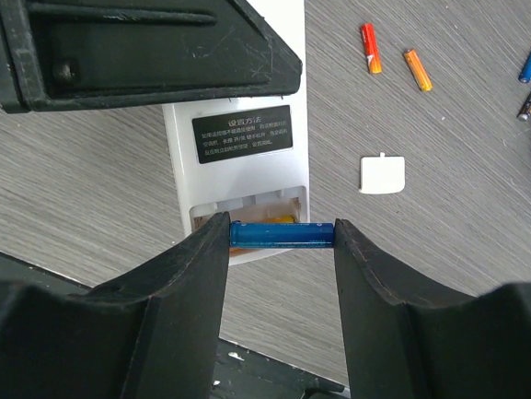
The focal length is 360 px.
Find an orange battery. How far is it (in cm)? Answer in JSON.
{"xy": [367, 32], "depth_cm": 31.3}
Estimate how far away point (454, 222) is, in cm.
39.4
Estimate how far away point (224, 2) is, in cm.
10.8
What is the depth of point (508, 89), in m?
0.394
